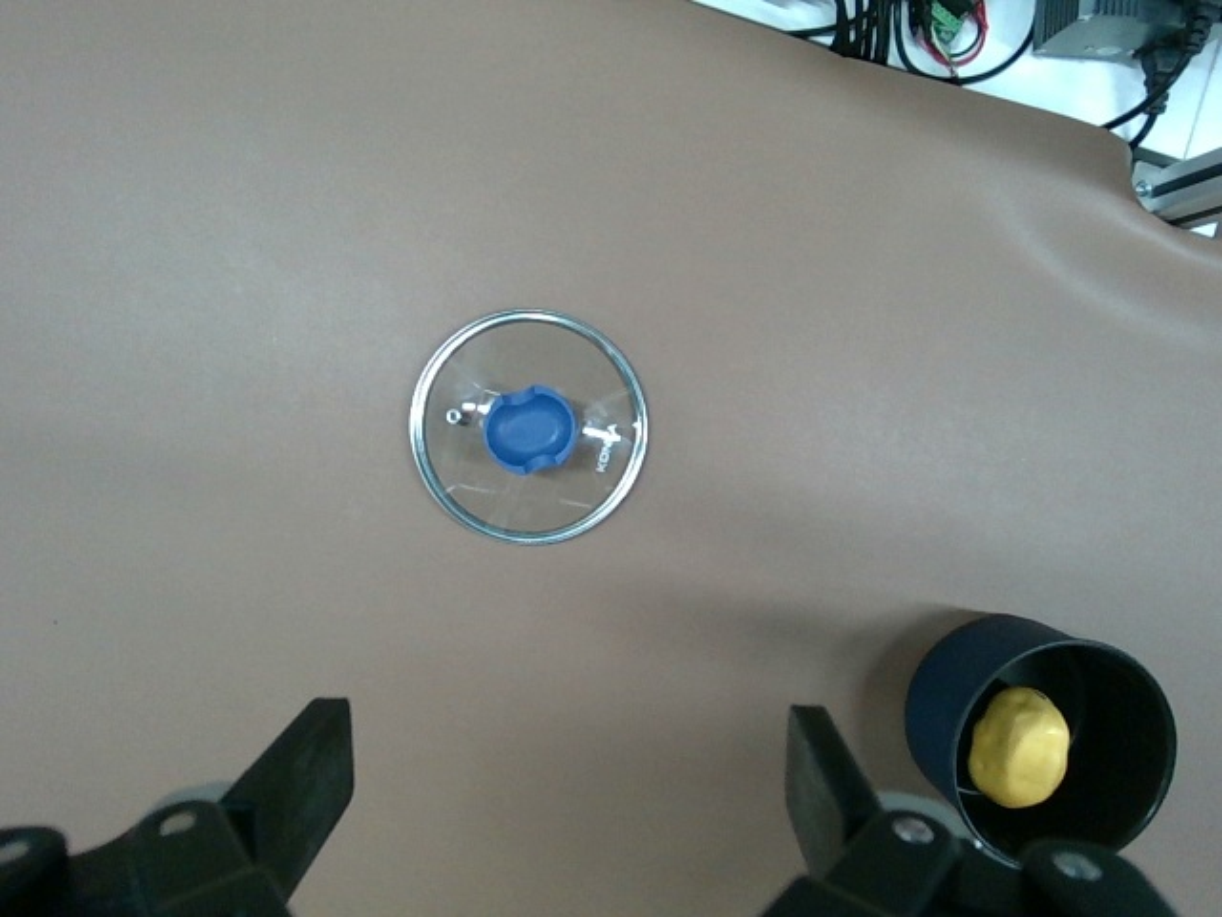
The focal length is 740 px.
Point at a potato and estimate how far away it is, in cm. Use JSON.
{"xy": [1020, 746], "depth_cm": 53.8}
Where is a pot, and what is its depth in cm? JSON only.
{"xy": [940, 703], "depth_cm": 54.1}
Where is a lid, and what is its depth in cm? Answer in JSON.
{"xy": [571, 503], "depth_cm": 55.7}
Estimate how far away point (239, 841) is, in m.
0.10
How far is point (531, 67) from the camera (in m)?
0.53
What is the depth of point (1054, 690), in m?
0.58
